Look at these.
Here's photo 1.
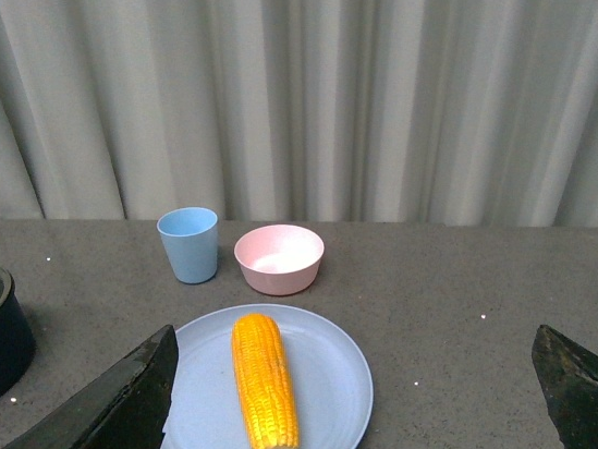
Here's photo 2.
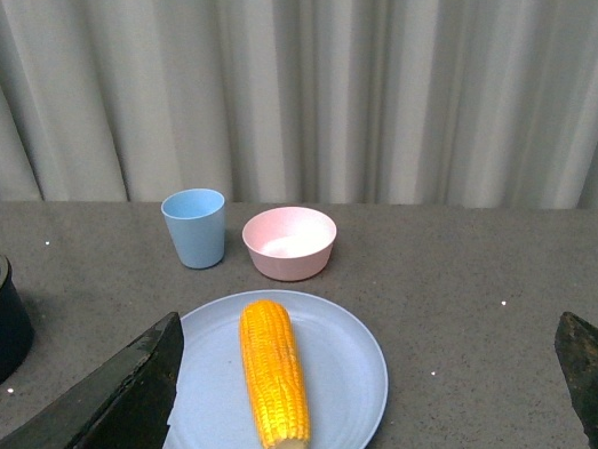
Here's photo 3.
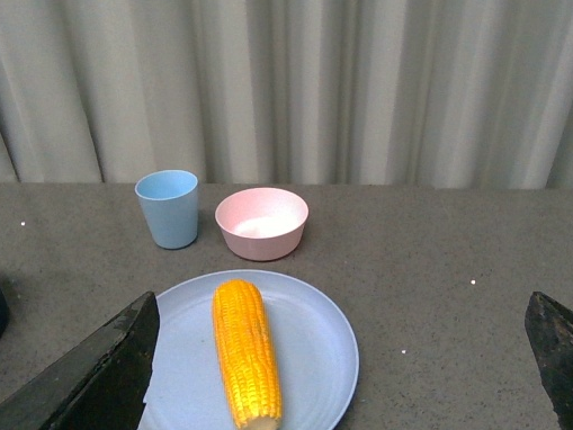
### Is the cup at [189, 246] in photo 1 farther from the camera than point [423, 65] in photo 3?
No.

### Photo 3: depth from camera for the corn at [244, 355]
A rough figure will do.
38 cm.

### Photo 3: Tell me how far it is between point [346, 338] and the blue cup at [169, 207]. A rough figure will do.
26 cm.

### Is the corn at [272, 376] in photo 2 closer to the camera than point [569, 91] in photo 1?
Yes.

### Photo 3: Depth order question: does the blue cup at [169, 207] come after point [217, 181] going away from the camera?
No.

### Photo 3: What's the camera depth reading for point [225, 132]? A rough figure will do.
71 cm.

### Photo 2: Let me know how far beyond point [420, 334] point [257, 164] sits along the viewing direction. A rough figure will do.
24 cm.

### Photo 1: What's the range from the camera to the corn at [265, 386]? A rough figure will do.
37 cm.

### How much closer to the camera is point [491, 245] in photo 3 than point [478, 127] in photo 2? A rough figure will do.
9 cm.

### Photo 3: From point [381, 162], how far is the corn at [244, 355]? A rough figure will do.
44 cm.

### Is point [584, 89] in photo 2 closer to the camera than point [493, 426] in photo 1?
No.

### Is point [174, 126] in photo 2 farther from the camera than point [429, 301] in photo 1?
Yes.

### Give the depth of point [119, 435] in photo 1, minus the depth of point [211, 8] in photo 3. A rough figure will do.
-54 cm.

